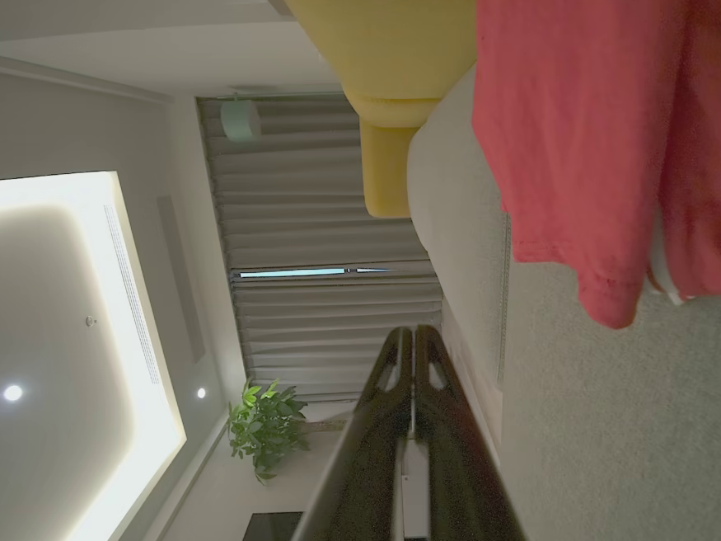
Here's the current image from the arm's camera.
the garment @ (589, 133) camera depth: 5.6 inches
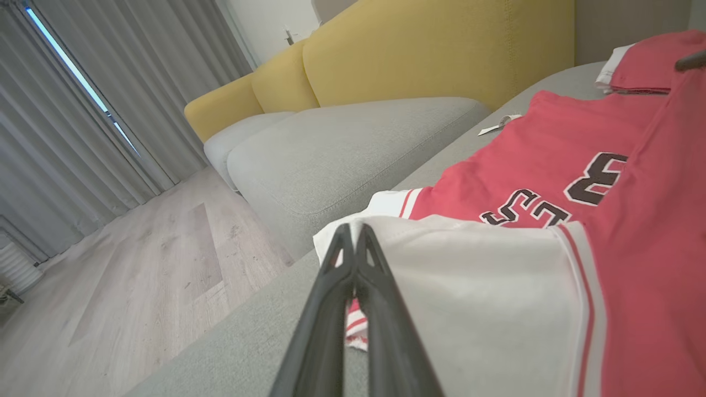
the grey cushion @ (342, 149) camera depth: 24.1 inches
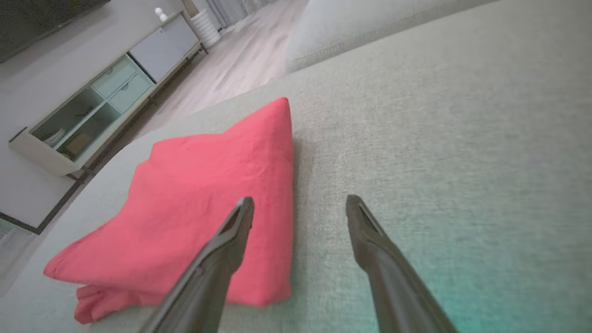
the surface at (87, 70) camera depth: 70.0 inches
